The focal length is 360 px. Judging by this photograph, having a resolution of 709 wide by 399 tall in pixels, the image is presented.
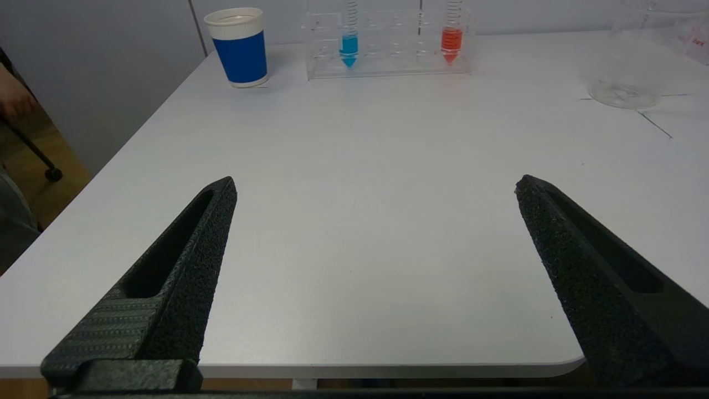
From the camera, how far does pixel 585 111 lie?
16.69 inches

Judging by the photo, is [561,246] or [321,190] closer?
[561,246]

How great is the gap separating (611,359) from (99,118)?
1.013 m

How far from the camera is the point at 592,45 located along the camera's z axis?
0.596 metres

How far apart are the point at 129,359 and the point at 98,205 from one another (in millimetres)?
347

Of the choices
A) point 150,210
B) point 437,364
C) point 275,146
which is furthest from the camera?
point 275,146

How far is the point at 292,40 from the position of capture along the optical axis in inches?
26.92

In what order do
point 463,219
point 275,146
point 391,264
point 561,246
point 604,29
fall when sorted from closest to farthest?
1. point 561,246
2. point 391,264
3. point 463,219
4. point 275,146
5. point 604,29

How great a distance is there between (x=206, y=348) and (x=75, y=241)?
17.6 centimetres

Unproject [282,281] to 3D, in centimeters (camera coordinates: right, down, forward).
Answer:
(-5.0, 6.1, 26.0)

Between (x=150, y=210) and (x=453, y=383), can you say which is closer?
(x=453, y=383)

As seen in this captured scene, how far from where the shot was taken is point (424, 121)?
0.425 metres

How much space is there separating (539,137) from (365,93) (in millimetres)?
226

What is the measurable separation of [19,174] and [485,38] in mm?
2269

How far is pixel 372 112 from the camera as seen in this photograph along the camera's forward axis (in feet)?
1.477

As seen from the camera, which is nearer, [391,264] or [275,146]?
[391,264]

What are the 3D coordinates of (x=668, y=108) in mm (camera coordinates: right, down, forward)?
(374, -104, 417)

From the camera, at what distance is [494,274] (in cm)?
25.4

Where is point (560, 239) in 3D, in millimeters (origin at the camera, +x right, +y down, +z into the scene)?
(57, 11, 96)

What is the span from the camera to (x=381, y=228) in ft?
0.968

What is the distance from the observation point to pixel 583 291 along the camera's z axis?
8.6 cm

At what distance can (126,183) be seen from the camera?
1.196 feet

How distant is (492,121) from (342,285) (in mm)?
283
